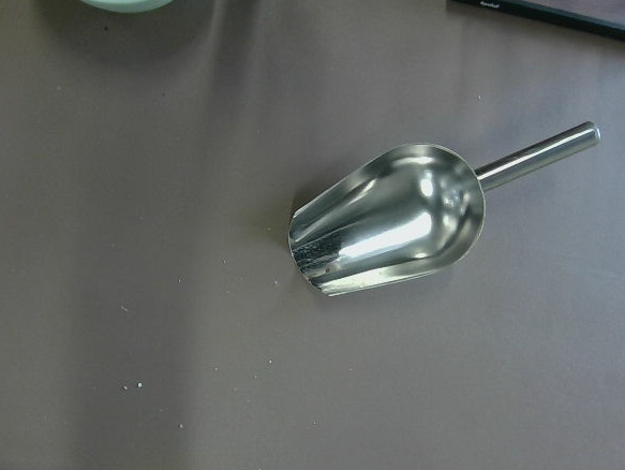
How far away does the surface at (421, 412) sit from the point where this was shot? Answer: 40.7 cm.
How far away does the surface at (281, 30) sit from the point where this was shot? Answer: 39.4 cm.
How far away does the surface at (50, 46) sit from the point where this was shot? Answer: 37.5 cm.
How far away does the surface at (0, 205) sit from the point where this was shot? Answer: 37.1 cm.
How far away does the surface at (322, 208) sit from the point where this was shot? Answer: 37.7 cm.
How far away does the surface at (549, 206) sit from the point where this was shot? Answer: 41.8 cm.
what is distance of the surface at (105, 213) to the camera Answer: 37.9 cm.
I'd like to know the distance between the surface at (421, 412) and the surface at (549, 206). Answer: 20.2 cm.
